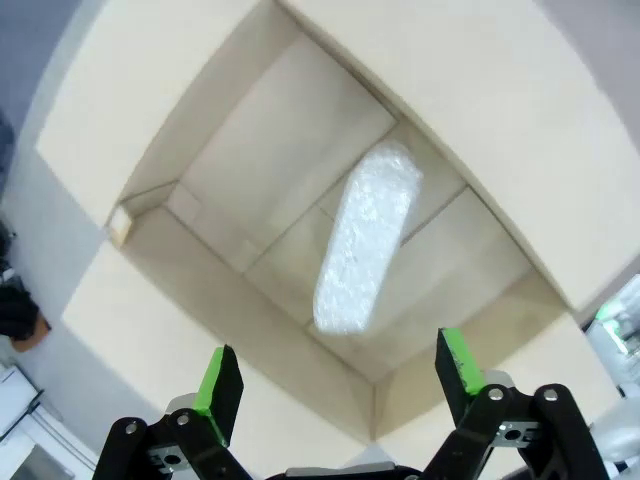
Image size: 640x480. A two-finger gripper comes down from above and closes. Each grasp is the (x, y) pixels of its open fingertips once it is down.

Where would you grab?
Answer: [[321, 228], [400, 253]]

